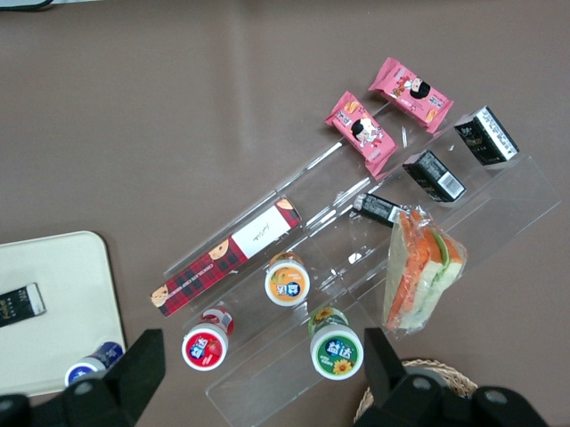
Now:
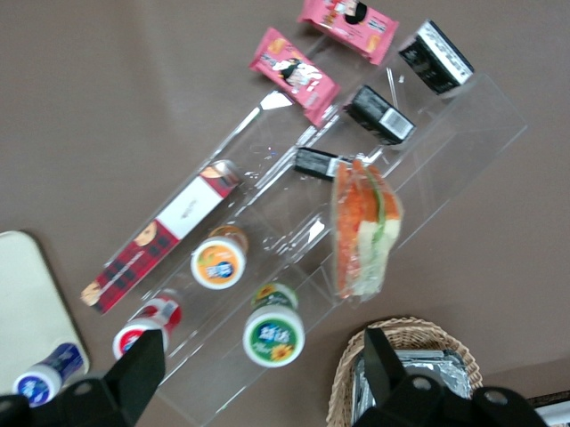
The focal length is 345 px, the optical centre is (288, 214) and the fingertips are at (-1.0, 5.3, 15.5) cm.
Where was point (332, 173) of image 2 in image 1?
[392, 219]
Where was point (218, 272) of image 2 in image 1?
[287, 291]
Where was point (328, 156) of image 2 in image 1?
[390, 204]
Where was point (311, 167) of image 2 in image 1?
[375, 211]
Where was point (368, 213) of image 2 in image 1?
[433, 256]
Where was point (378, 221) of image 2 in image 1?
[444, 263]
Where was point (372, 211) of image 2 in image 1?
[437, 254]
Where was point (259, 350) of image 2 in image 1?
[324, 362]
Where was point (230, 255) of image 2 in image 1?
[299, 277]
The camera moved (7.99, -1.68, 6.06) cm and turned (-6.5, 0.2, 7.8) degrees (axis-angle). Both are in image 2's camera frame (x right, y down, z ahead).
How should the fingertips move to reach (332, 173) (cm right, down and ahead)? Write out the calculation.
In image 1: (392, 219)
Lens distortion: small
With the camera's turn undone = (392, 219) rotated by (6.5, -0.2, -7.8) degrees = (388, 166)
Disparity in x = 388 - 332 = 56 px
Pixels from centre = 388 - 288 = 100 px
Depth = (focal length * move right - pixels from centre * move ahead) / disparity = (345 * 7.99 - 100 * 6.06) / 56 = (2756.55 - 606) / 56 = 2150.55 / 56 = 38.4 cm
Right of the camera = (x - centre x) * depth / focal length = (332 - 288) * 38.4 / 345 = 4.9 cm
Down from the camera = (y - centre y) * depth / focal length = (173 - 214) * 38.4 / 345 = -4.6 cm
From the fingertips = (right, down, depth) - fingertips = (4.9, -4.6, 38.4) - (-1.0, 5.3, 15.5) = (5.9, -9.9, 22.9) cm
Between the fingers? no
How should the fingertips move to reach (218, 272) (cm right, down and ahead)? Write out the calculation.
In image 1: (287, 291)
Lens distortion: small
With the camera's turn undone = (287, 291) rotated by (6.5, -0.2, -7.8) degrees = (293, 250)
Disparity in x = 293 - 218 = 75 px
Pixels from centre = 293 - 288 = 5 px
Depth = (focal length * move right - pixels from centre * move ahead) / disparity = (345 * 7.99 - 5 * 6.06) / 75 = (2756.55 - 30.3) / 75 = 2726.25 / 75 = 36.4 cm
Right of the camera = (x - centre x) * depth / focal length = (218 - 288) * 36.4 / 345 = -7.4 cm
Down from the camera = (y - centre y) * depth / focal length = (272 - 214) * 36.4 / 345 = 6.1 cm
From the fingertips = (right, down, depth) - fingertips = (-7.4, 6.1, 36.4) - (-1.0, 5.3, 15.5) = (-6.4, 0.8, 20.9) cm
Between the fingers? no
